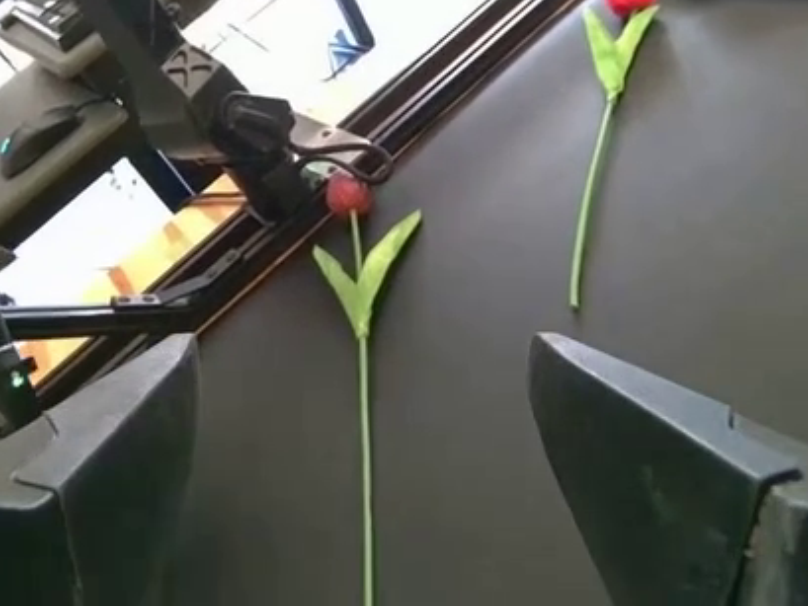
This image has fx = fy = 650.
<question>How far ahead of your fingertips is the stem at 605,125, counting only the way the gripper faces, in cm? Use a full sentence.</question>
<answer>The along-axis distance from the fingertips to the stem at 605,125 works out to 38 cm.</answer>
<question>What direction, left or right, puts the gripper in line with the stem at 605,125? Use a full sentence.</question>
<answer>Measured against the claw, the stem at 605,125 lies right.</answer>
